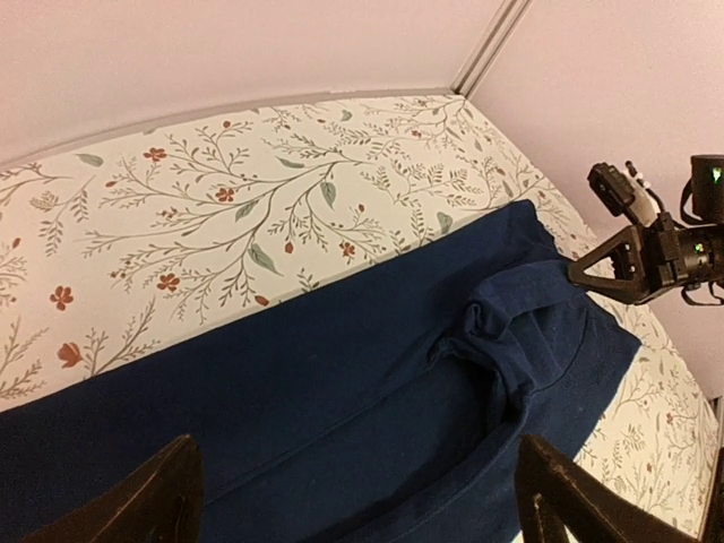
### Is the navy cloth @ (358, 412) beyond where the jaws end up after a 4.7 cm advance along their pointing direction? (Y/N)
Y

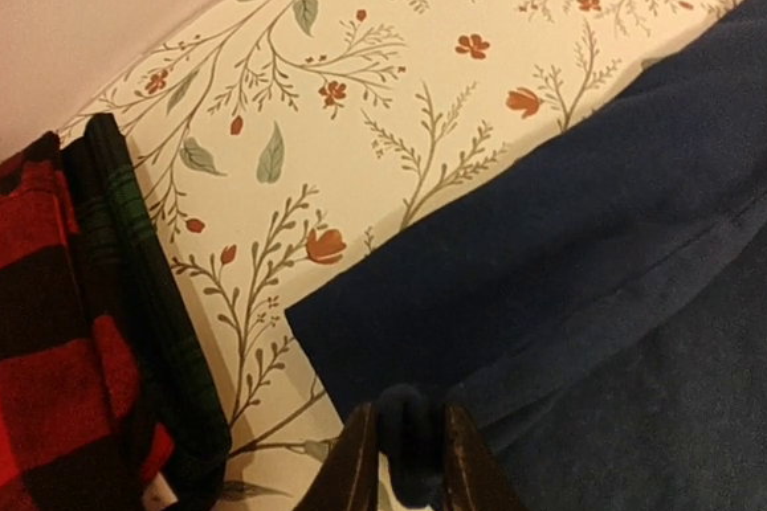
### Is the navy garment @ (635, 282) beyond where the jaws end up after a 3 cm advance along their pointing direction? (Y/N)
Y

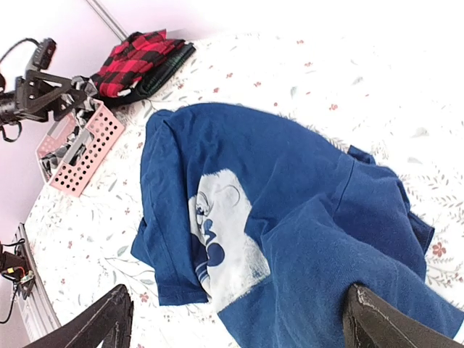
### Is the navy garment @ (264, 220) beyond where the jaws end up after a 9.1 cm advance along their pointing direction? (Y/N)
Y

